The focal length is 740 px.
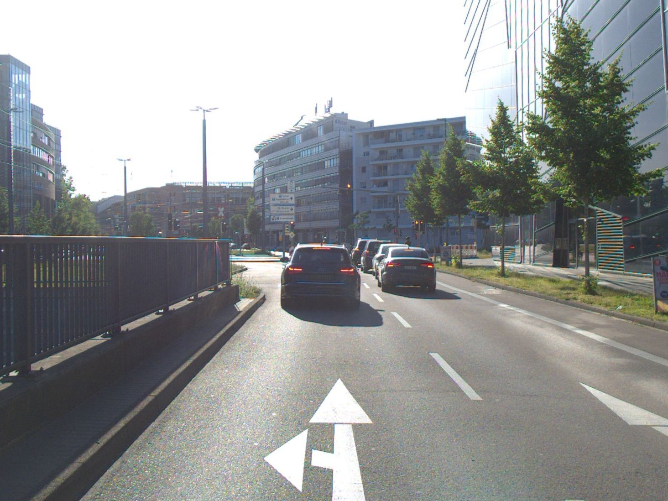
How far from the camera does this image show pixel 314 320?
1436 cm

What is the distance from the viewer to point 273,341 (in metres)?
11.4

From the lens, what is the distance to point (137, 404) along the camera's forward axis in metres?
6.33

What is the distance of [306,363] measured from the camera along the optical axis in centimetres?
940

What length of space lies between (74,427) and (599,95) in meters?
18.2

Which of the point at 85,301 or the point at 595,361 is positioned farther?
the point at 595,361

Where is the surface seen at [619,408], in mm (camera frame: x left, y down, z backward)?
(-2784, 1462, -7176)

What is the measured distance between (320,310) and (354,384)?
8412 mm

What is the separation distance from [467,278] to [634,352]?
22.1 meters

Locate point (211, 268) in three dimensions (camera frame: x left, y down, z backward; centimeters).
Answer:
(240, 34, -1442)

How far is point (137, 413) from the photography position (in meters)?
5.99

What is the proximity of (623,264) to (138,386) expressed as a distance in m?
26.0

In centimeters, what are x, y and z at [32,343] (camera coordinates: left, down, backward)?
(226, 66, -554)

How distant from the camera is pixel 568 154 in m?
20.0

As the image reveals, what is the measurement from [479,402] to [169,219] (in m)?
46.8

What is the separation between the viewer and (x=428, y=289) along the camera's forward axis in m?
25.3

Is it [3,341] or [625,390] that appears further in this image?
[625,390]

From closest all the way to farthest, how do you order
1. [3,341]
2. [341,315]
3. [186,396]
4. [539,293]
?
1. [3,341]
2. [186,396]
3. [341,315]
4. [539,293]

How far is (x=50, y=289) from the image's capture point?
5.92m

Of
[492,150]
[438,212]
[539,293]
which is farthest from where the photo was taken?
[438,212]

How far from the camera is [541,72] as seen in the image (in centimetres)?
2089

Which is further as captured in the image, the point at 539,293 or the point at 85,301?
the point at 539,293

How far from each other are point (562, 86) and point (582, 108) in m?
0.92
